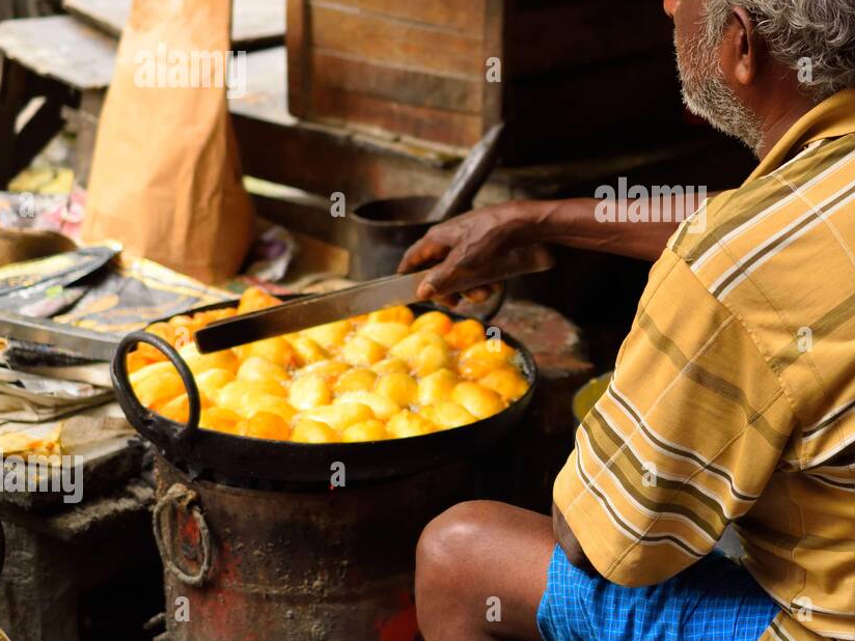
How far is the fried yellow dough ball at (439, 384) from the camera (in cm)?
324.8
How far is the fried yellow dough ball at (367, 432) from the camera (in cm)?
301.0
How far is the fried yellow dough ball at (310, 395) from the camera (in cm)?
324.2
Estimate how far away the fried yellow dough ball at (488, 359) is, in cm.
338.7
